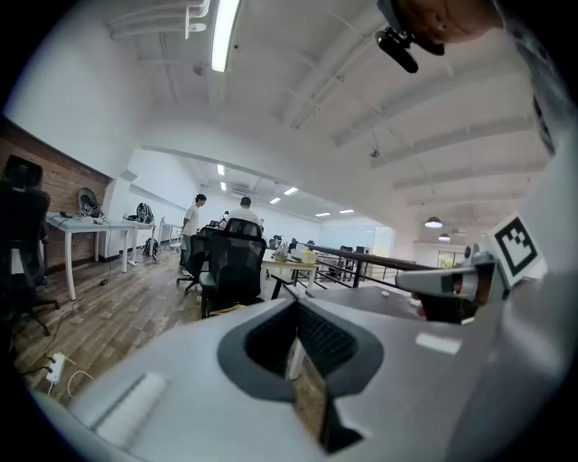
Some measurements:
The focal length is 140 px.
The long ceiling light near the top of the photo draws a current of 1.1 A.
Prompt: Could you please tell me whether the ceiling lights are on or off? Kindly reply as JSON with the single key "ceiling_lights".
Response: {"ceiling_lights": "on"}

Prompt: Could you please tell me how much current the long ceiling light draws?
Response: The long ceiling light draws 1.1 A.

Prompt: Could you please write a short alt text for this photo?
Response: Fisheye view from a gripper in a bright, white-walled office with desks and chairs.

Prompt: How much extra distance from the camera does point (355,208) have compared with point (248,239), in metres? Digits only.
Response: 2.32

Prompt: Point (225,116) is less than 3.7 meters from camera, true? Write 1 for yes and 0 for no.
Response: 1

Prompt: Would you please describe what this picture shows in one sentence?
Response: A wide-angle camera looks past a dark gripper into an open office with a wood-look floor, where two people are by the desks in the background and part of another person's head is visible at the top right.

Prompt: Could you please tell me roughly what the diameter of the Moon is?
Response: The Moon is about 3,474 kilometres in diameter.

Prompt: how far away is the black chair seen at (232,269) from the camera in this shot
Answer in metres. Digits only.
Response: 1.08

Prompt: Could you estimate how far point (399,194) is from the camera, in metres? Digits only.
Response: 4.46

